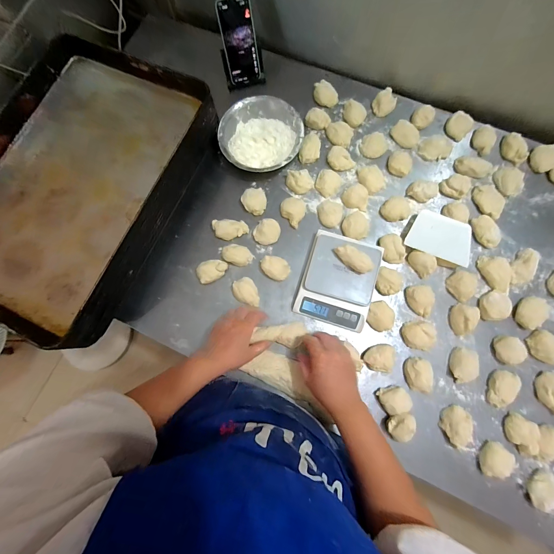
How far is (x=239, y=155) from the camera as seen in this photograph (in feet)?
2.141

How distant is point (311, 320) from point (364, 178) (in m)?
0.346

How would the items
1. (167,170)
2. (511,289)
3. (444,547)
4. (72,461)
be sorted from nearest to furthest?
(72,461) → (444,547) → (167,170) → (511,289)

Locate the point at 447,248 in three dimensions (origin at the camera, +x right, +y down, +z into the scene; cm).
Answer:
(36.0, -6.1, 60.6)

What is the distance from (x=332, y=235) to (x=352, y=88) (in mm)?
409

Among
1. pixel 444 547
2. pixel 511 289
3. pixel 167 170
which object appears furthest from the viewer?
pixel 511 289

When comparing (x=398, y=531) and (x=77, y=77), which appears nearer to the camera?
(x=398, y=531)

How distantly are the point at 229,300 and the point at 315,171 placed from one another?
369 millimetres

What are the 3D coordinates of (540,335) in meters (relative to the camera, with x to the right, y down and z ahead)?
(0.522, 0.116, 0.579)

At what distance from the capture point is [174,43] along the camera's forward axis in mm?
825

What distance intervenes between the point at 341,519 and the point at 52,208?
0.734m

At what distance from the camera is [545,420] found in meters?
0.558

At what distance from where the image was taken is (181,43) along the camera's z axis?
0.830 m

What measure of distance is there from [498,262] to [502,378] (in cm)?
23.2

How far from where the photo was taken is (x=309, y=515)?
22.0 centimetres

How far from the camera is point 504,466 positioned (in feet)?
1.736

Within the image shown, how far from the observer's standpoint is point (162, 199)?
0.570 metres

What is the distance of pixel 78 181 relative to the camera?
1.981 ft

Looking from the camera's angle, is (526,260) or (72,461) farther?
(526,260)

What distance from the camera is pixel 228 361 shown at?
488 mm

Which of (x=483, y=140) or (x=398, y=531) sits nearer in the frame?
(x=398, y=531)

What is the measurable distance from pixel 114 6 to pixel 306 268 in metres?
0.783

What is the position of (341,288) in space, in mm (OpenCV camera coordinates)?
(133, 22, 587)
